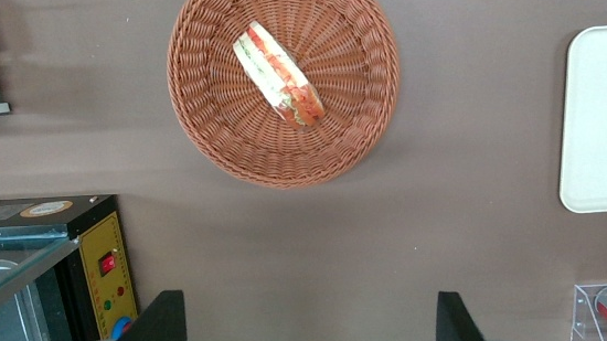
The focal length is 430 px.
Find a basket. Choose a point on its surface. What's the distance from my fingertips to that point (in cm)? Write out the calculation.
Where the fingertips would meet: pixel (314, 298), depth ≈ 16.3 cm
Basket: pixel (317, 11), depth ≈ 56.2 cm
Ahead = object depth − fingertip depth = 56.2 − 16.3 = 39.9 cm
Right of the fingertips ≈ -2.6 cm
Down from the fingertips ≈ -24.9 cm
Distance = √(ahead² + right² + down²) = √(39.9² + (-2.6)² + (-24.9)²) = 47.1 cm
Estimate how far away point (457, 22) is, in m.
0.574
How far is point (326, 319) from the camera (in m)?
0.692
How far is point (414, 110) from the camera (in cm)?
60.5
